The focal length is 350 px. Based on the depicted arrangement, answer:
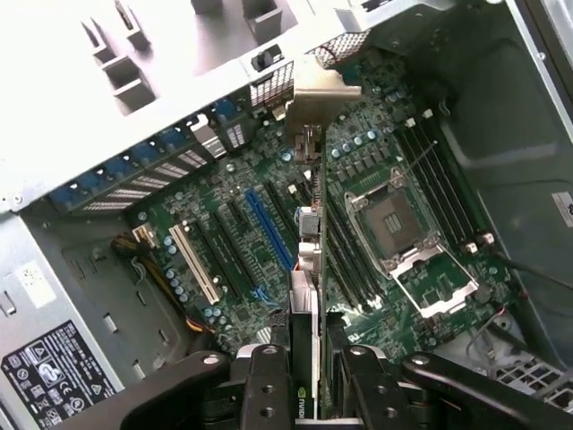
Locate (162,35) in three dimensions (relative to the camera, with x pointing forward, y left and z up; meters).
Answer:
(0.363, 0.128, 0.191)

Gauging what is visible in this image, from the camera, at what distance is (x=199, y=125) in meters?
0.249

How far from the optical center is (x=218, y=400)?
95 mm

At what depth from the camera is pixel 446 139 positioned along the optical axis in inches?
14.62

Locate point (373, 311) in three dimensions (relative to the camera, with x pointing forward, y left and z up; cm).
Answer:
(37.2, -9.3, -9.7)

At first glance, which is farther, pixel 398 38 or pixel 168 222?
pixel 168 222

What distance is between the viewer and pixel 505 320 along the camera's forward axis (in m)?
0.397

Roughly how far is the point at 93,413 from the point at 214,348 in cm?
29.7

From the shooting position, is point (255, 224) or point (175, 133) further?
point (255, 224)

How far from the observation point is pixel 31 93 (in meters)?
0.356

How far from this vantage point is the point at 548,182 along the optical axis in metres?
0.274

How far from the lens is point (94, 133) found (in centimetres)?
20.3

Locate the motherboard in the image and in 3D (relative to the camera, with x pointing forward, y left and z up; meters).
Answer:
(210, 210), at (0.358, 0.076, 0.009)

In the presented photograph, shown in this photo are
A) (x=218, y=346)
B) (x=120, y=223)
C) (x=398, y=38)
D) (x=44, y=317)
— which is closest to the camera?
(x=44, y=317)

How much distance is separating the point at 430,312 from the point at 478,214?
0.127m

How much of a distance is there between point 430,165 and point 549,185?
114 mm

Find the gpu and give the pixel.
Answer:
[307,260]

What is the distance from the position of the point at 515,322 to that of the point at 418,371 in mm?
391

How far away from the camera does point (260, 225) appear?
36.1cm
